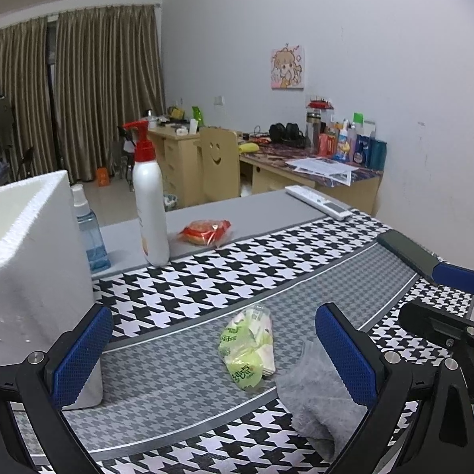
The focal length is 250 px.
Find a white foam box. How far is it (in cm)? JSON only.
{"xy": [24, 244], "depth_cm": 10.3}
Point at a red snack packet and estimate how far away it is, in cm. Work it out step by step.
Position in the image: (199, 232)
Edges: (180, 233), (226, 233)
Apparent size = 226 - 180 = 46 px
Actual size ~ 7.5 cm
Depth = focal length * actual size / apparent size = 250 * 7.5 / 46 = 40.8 cm
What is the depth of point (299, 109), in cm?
132.9
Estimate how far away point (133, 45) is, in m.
2.70
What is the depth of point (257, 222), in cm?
46.5
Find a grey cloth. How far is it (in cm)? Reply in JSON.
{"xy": [312, 390], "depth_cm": 17.0}
